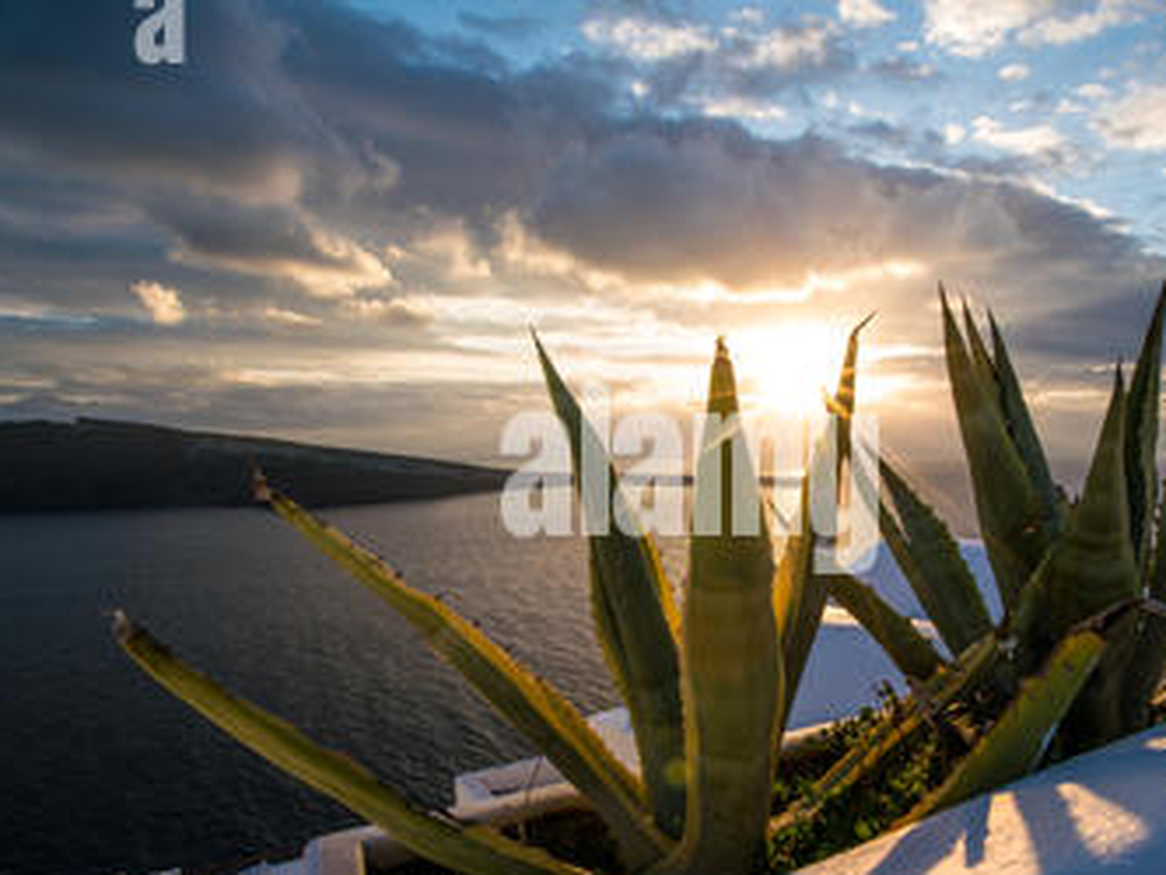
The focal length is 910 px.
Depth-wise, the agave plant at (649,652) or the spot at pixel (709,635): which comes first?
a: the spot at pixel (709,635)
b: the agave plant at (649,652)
a

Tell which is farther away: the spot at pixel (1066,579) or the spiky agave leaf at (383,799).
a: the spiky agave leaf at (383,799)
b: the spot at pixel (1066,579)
b

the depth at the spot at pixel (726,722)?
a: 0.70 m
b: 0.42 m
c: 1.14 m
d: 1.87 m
c

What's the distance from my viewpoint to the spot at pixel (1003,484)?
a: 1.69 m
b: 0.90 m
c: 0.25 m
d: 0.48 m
a

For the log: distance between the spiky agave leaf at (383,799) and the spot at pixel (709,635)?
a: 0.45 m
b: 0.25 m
a

